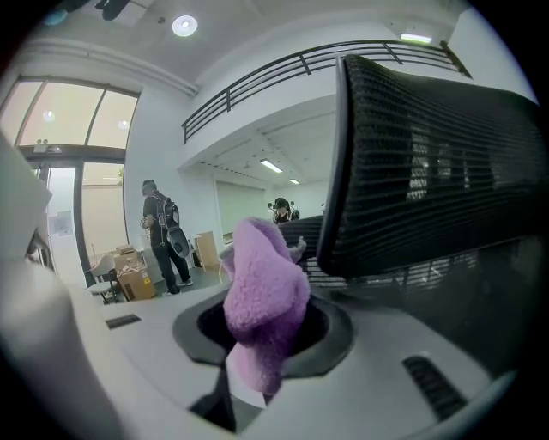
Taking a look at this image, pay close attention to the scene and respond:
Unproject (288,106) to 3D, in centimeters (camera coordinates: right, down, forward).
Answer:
(23.4, -134.1, 124.8)

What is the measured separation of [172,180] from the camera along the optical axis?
2.317 metres

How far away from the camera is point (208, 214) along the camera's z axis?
10.280 feet

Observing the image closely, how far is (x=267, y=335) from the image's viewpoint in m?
0.060

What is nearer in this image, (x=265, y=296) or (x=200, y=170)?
(x=265, y=296)

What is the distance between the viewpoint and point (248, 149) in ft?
8.690

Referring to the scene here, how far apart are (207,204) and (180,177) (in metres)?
0.923

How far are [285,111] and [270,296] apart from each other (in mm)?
1882

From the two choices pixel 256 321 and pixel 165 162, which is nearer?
pixel 256 321

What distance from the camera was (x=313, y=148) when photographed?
2.804 meters

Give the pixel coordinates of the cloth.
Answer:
(262, 296)

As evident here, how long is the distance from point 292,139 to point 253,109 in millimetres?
1195

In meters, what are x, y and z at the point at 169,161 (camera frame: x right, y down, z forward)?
(-2.116, -1.219, 2.210)

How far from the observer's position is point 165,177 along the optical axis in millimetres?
2163

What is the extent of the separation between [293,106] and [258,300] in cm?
185.8

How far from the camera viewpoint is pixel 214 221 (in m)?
3.296

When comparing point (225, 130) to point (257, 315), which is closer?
point (257, 315)

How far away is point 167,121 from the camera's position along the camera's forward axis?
78.84 inches
